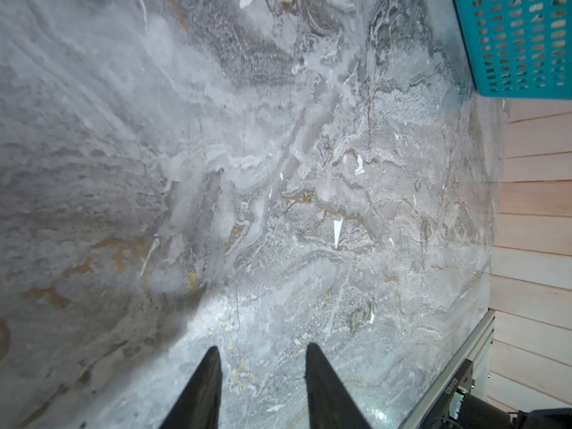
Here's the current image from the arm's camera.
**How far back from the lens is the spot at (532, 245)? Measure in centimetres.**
56.6 cm

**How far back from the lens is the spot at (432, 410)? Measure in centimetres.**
33.7 cm

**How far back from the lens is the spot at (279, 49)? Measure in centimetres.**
12.6 cm

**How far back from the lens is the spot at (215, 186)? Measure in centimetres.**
10.7 cm

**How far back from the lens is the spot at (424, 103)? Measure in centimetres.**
24.9 cm

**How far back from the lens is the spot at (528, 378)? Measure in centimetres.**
58.6 cm

